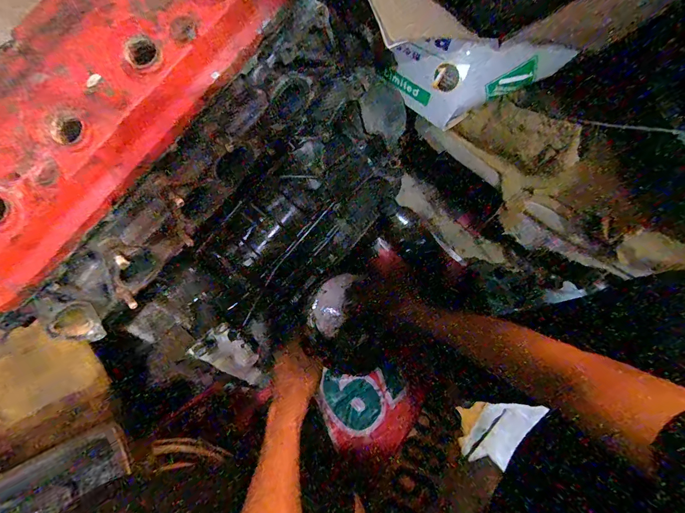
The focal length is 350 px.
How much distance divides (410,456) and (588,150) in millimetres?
599

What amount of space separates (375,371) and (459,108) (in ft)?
1.68

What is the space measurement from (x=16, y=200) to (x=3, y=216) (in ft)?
0.06

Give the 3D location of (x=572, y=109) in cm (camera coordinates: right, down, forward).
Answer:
(31.3, -20.0, 47.8)

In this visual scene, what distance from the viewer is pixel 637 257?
1.695 ft

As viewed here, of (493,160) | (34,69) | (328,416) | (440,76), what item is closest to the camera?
(34,69)

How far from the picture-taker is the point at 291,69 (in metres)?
0.40

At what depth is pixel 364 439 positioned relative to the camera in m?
0.69

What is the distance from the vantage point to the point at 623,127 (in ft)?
1.39

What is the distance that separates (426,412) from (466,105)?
0.56 m

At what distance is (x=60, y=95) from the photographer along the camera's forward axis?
1.008 feet

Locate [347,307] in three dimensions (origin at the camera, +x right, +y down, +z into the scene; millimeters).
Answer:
(11, 108, 748)

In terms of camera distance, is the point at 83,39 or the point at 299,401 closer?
the point at 83,39

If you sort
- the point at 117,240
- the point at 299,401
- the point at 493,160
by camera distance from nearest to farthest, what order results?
the point at 117,240
the point at 299,401
the point at 493,160

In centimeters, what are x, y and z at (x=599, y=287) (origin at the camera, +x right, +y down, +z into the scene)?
(43.9, 5.3, 60.1)

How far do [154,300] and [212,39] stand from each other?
1.051 ft

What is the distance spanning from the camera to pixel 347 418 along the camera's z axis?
0.71m

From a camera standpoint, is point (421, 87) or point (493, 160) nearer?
point (421, 87)

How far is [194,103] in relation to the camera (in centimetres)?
35.4

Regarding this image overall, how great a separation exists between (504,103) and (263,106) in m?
0.35

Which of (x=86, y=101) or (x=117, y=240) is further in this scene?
(x=117, y=240)

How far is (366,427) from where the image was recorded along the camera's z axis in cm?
69.9

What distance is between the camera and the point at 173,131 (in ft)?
1.17
